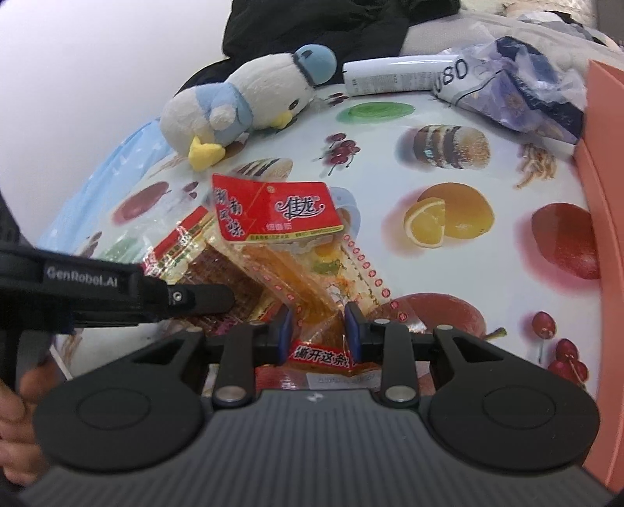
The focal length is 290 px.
> Suppose someone stood far beyond both objects, looking straight back toward the camera. Which would be nearer to them, the white tube near (401, 73) or the red packet near (263, 211)?
The white tube.
> In the camera view, does sliding the red packet near (263, 211) away from the white tube near (401, 73) mean moving it right or left?
Left.
> Panning a tight window horizontally from the red packet near (263, 211) toward the white tube near (401, 73): is that a pan to the right or left?
Right.
> Suppose we store range-from-camera for the white tube near (401, 73) and the red packet near (263, 211). Which gets the minimum of the two ranges, the white tube near (401, 73) or the red packet near (263, 211)?
The red packet.
